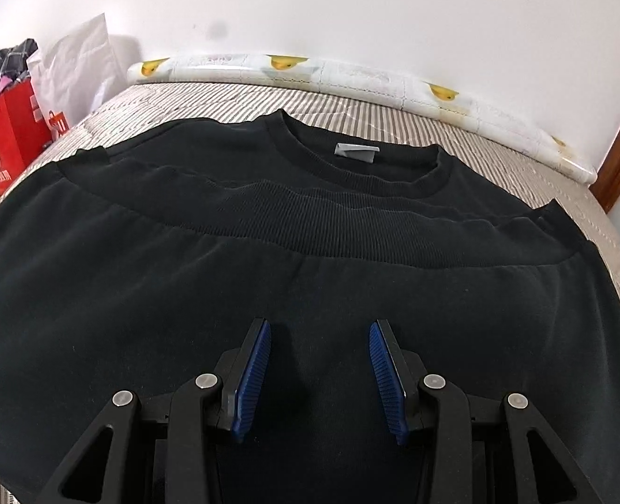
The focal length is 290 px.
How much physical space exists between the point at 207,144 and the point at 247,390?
0.227 metres

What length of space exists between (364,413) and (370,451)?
0.016 m

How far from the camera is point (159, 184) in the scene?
175 millimetres

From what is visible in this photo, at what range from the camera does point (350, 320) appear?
0.127 metres

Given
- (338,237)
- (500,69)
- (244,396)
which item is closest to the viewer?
(244,396)

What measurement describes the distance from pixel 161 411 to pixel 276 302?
0.074m

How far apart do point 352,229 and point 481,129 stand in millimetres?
398

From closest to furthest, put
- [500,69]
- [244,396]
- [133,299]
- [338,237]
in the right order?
[244,396]
[133,299]
[338,237]
[500,69]

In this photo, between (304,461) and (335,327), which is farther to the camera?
(335,327)

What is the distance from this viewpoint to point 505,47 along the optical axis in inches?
13.02

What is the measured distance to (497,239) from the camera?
17.4cm

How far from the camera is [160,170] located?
184 millimetres

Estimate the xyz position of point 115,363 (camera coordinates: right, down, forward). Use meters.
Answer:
(-0.087, 0.050, 0.102)

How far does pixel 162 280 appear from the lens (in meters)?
0.129

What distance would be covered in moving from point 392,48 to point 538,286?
43.4 centimetres

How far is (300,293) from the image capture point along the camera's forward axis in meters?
0.135

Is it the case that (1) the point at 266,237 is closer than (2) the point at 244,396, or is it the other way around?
(2) the point at 244,396

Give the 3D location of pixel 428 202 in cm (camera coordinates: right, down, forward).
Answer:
(9.5, -4.0, 21.6)

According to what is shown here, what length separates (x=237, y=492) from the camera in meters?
0.075

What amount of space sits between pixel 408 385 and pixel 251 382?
47 mm

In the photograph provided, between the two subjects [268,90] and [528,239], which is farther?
[268,90]

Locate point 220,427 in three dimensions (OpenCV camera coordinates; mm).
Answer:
(-23, 45, 62)

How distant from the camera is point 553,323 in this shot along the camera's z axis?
124 mm
